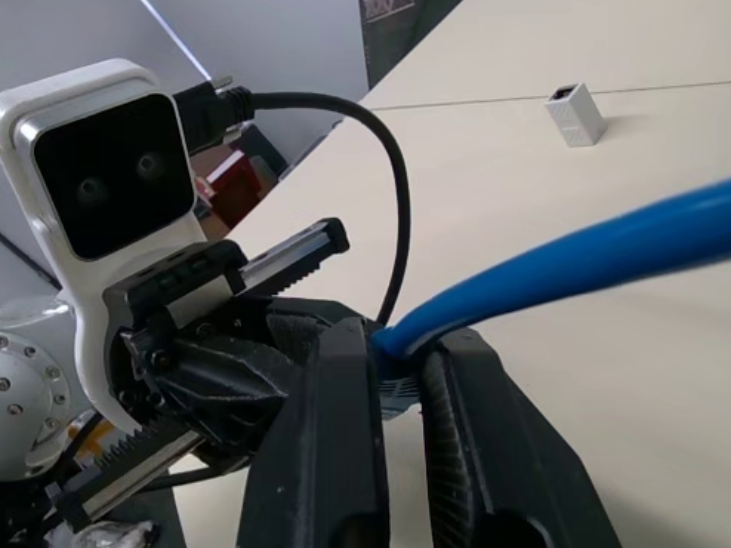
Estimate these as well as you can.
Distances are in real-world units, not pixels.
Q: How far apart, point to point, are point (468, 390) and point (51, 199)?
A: 0.121 m or so.
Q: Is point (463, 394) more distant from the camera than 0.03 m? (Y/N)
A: Y
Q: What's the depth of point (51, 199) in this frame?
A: 0.143 m or so.
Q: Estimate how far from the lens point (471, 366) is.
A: Looks like 0.078 m.
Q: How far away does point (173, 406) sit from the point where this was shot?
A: Somewhere near 0.145 m.
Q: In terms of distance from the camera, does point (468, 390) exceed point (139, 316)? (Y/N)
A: N
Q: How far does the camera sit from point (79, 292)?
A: I'd say 0.160 m.
